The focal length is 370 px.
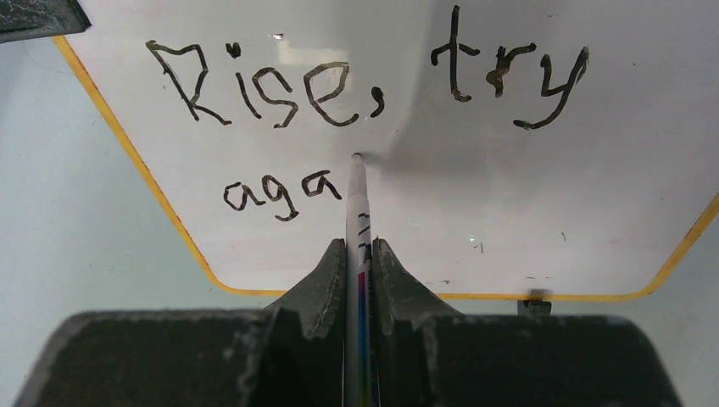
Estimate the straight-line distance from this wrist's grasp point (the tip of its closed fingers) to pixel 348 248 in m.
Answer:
0.013

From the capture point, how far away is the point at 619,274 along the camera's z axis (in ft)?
0.717

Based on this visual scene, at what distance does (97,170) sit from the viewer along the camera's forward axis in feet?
1.063

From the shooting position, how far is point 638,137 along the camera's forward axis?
157 millimetres

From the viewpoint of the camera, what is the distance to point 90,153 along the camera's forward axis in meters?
0.327

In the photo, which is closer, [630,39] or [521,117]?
[630,39]

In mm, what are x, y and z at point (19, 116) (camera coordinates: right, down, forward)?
(-323, -83, 341)

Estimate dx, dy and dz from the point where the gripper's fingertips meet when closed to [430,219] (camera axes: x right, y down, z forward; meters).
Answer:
(0.038, -0.009, 0.053)

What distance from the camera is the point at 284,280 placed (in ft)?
0.841

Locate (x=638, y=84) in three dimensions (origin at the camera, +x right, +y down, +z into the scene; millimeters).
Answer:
(108, -47, 142)

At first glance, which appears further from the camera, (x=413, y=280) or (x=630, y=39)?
(x=630, y=39)

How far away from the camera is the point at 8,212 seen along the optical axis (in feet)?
1.092

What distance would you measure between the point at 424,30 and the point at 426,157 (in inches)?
2.28

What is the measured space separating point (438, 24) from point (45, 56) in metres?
0.398

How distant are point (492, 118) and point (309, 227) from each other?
118 millimetres

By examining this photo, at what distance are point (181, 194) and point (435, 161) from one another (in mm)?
144

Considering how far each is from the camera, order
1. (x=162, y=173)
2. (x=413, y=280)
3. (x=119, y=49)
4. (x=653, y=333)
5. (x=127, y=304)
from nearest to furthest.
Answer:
(x=413, y=280), (x=119, y=49), (x=162, y=173), (x=653, y=333), (x=127, y=304)

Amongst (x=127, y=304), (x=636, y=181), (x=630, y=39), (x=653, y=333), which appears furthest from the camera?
(x=127, y=304)

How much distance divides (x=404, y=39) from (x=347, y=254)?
0.276 ft

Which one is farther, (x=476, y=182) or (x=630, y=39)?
(x=476, y=182)

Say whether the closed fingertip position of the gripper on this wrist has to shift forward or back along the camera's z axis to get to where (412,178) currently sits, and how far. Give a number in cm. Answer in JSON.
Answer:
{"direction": "forward", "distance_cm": 3.4}

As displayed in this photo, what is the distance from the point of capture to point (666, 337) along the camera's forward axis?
247mm

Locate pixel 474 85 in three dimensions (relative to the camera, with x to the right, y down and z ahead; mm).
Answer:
(46, -49, 148)

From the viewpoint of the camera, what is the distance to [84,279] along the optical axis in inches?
12.44

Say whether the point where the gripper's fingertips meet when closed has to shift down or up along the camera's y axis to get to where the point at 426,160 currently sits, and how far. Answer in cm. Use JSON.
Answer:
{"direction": "up", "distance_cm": 3.8}

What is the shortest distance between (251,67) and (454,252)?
150 mm

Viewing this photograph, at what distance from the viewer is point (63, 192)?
1.072 feet
